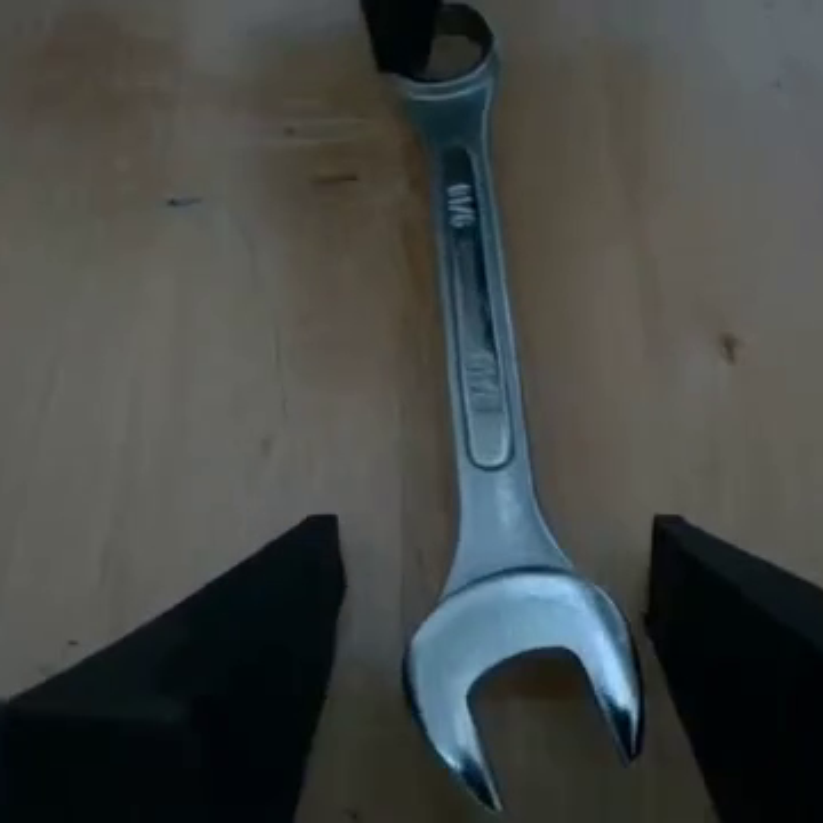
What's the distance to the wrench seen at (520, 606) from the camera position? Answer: That's 9.1 centimetres.
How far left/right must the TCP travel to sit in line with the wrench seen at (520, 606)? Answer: Approximately 0.2 centimetres right.
